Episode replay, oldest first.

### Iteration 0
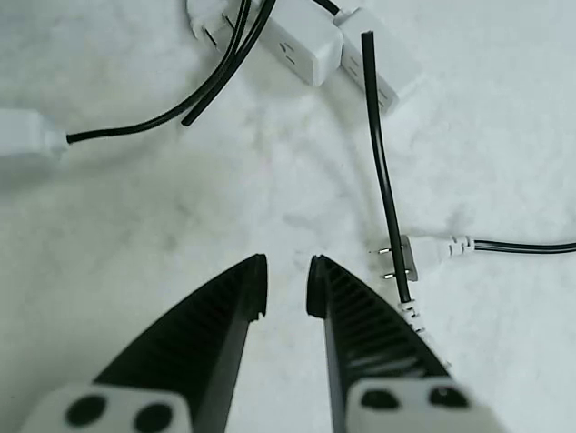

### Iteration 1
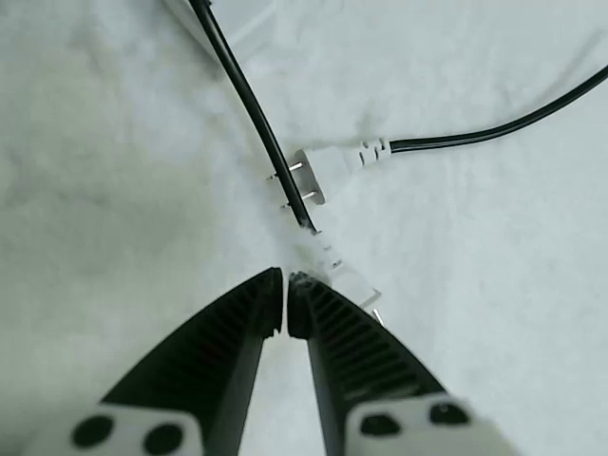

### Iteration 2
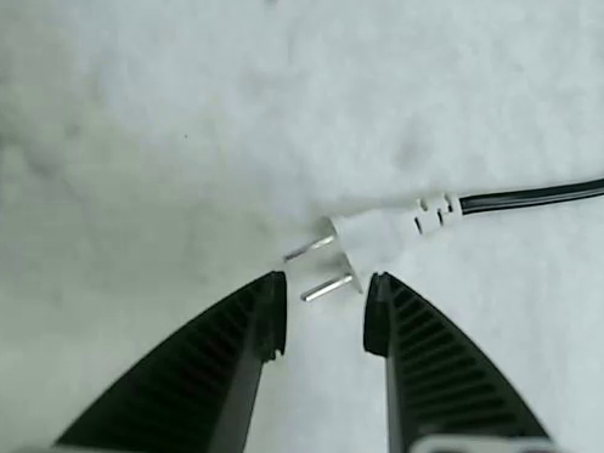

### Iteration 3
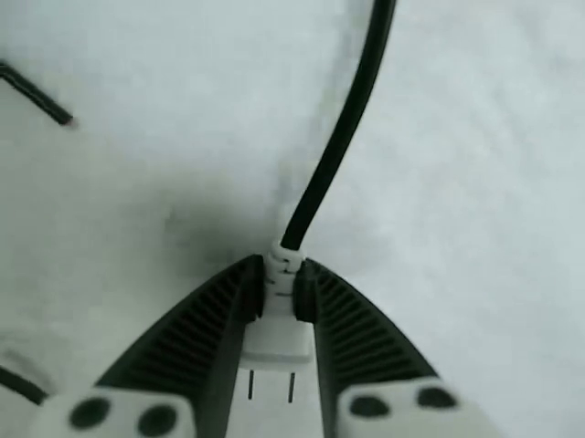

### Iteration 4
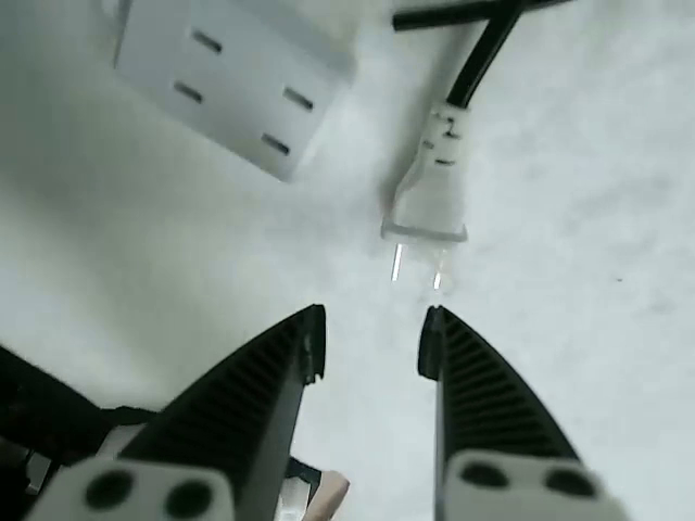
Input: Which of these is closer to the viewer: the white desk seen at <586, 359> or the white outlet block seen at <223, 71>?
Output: The white outlet block.
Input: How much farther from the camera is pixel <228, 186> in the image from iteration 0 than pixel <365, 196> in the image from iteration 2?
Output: 5.5 centimetres.
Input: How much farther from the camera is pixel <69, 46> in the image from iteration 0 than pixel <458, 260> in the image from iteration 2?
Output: 6.2 centimetres.
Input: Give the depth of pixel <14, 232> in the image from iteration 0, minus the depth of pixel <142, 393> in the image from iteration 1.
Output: 12.3 centimetres.
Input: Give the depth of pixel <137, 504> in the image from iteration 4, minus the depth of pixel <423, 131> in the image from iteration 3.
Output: -3.2 centimetres.
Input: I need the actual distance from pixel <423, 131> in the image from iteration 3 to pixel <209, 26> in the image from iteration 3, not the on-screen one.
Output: 5.5 centimetres.
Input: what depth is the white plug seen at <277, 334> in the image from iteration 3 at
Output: 13.1 centimetres.
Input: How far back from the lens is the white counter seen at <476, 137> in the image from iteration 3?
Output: 10.2 centimetres.
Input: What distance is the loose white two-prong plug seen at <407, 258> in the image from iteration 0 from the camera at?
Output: 20.8 centimetres.
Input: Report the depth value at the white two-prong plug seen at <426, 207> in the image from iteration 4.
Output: 14.0 centimetres.
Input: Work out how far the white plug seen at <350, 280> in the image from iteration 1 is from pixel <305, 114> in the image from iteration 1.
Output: 7.1 centimetres.
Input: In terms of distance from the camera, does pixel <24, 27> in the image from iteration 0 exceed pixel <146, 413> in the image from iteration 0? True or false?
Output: True.
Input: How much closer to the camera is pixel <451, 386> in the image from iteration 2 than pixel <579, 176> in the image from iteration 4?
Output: 3.6 centimetres.
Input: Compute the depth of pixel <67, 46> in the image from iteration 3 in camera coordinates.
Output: 9.2 centimetres.
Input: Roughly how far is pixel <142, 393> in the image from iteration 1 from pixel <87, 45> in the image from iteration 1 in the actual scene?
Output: 14.5 centimetres.
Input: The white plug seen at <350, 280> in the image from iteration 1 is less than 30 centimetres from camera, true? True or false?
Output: True.
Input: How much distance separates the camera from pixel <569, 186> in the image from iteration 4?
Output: 13.2 centimetres.
